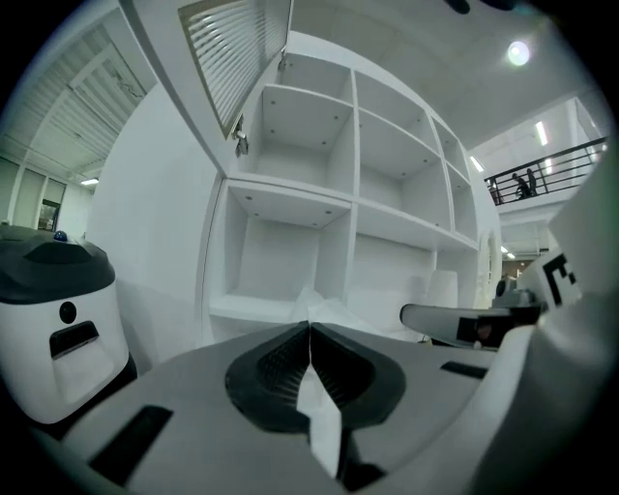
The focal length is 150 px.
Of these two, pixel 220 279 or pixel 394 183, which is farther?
pixel 394 183

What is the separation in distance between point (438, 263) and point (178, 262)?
1.259 m

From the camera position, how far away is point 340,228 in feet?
1.144

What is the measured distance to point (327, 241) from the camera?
17.14 inches

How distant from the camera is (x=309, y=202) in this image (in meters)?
0.300

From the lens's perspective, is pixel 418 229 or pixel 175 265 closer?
pixel 418 229

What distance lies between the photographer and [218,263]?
0.879 ft

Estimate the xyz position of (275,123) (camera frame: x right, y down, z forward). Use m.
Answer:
(-0.121, -0.454, 0.425)

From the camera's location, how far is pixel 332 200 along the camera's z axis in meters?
0.294

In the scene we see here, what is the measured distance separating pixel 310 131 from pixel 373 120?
0.226 meters

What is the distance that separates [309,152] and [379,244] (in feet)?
1.639

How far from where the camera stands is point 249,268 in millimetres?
495

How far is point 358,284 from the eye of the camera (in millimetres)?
578

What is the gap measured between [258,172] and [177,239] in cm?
41.9

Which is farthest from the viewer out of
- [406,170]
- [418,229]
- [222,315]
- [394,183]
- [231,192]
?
[394,183]

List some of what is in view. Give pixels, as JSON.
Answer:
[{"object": "louvred cabinet door", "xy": [238, 57]}, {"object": "pack", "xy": [325, 307]}]

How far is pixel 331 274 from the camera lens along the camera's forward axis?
1.219ft

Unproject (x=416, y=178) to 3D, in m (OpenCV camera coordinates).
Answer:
(0.495, -0.324, 0.545)
